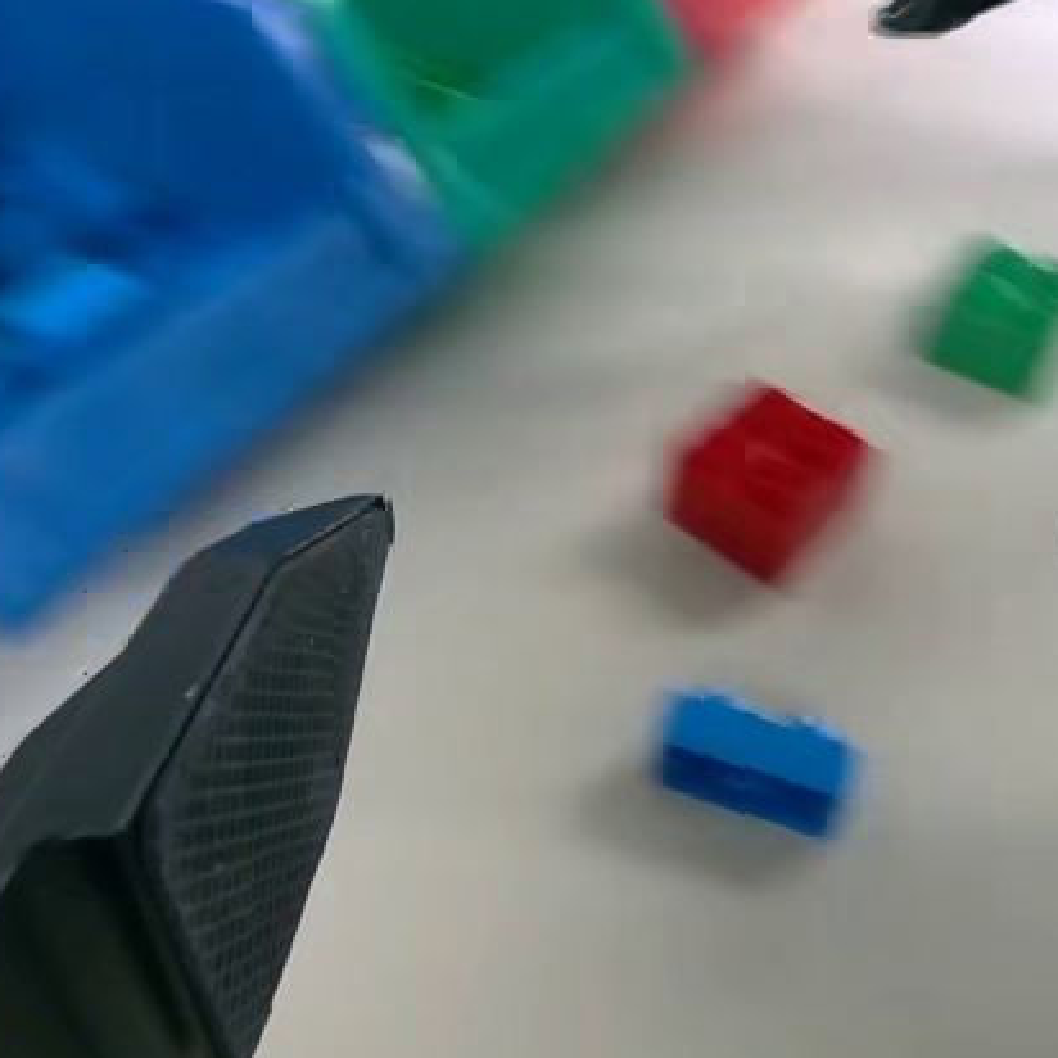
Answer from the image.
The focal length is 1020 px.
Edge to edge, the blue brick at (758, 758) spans 17 mm.
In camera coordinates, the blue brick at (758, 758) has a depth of 161 mm.
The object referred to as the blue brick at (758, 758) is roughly 31 mm long.
